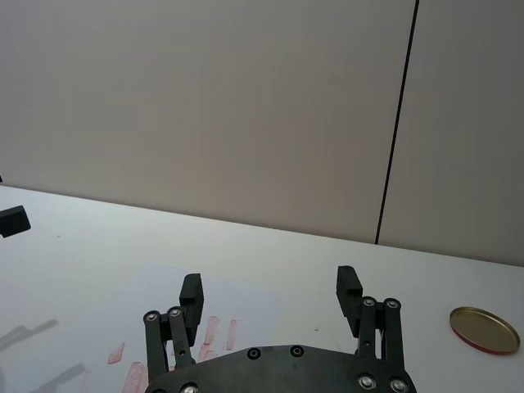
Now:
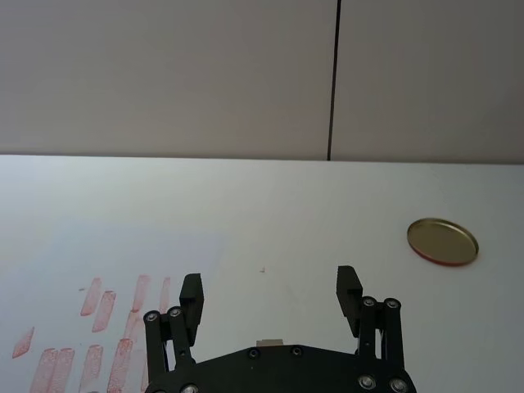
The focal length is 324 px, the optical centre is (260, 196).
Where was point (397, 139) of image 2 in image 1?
[440, 233]
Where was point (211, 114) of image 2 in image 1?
[279, 191]
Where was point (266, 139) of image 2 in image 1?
[322, 218]
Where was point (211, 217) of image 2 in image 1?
[272, 277]
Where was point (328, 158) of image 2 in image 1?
[376, 242]
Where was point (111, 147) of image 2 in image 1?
[189, 207]
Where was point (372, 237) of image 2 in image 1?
[416, 315]
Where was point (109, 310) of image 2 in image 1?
hidden
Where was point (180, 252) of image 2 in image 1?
[244, 302]
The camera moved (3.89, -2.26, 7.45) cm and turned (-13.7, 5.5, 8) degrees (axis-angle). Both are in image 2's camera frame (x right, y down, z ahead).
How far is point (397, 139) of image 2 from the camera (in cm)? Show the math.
In image 1: (440, 233)
Lens distortion: small
Without the rotation = (440, 233) rotated by (13.7, -5.5, -8) degrees = (401, 133)
Parallax in y = 133 − 139 = -6 px, too small to triangulate
Depth ≈ 44.9 cm
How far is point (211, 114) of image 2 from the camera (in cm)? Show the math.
In image 1: (279, 191)
Lens distortion: small
Without the rotation = (279, 191) rotated by (13.7, -5.5, -8) degrees = (241, 111)
Parallax in x = 241 − 211 = 30 px
Pixels from centre = 241 − 260 = -19 px
Depth = (focal length × move right − pixels from centre × move ahead) ÷ parallax = (324 × 3.89 − (-19) × 7.45) ÷ 30 = (1260.36 − (-141.55)) ÷ 30 = 1401.91 ÷ 30 = 46.7 cm
